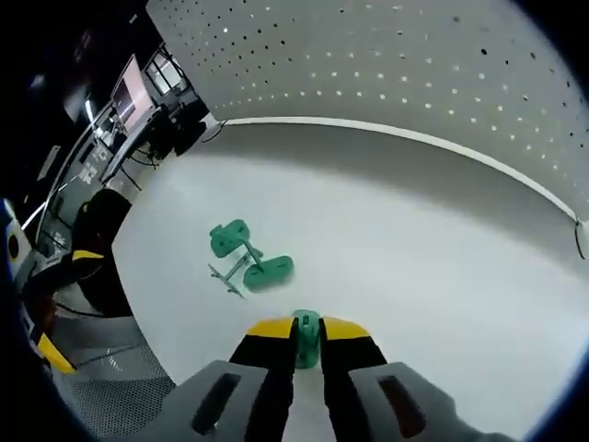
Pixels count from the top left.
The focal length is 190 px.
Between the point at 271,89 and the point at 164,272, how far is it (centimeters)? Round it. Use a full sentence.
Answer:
The straight-line distance between the point at 164,272 and the point at 271,89 is 29 cm.
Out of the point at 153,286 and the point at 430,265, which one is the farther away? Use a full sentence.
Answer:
Of the point at 153,286 and the point at 430,265, the more distant from the viewpoint is the point at 153,286.
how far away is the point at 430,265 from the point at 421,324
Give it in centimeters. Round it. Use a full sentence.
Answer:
The point at 421,324 and the point at 430,265 sit about 4 cm from each other.
